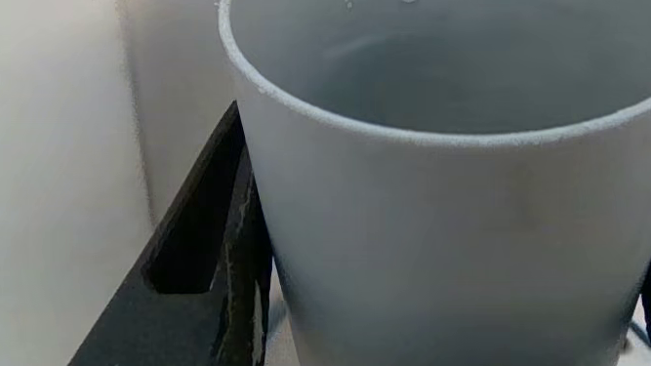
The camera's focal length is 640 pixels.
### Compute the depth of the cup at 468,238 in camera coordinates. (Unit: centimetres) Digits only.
7.1

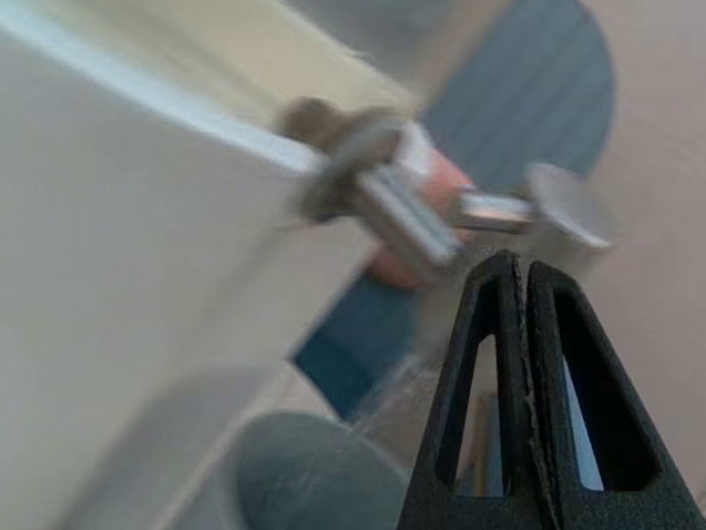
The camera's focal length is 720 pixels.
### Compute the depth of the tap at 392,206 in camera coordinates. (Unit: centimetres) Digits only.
17.2

